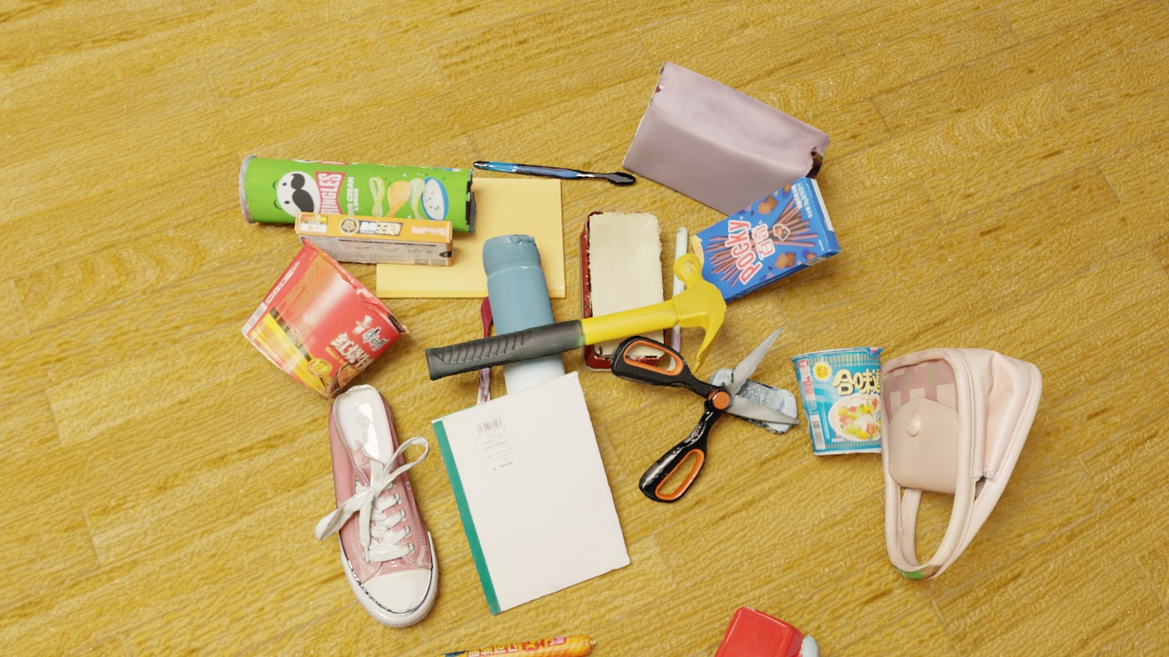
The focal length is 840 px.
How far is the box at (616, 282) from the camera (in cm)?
90.6
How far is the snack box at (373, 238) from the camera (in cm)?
87.1
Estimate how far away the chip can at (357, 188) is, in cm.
88.6
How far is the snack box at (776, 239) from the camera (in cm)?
90.9
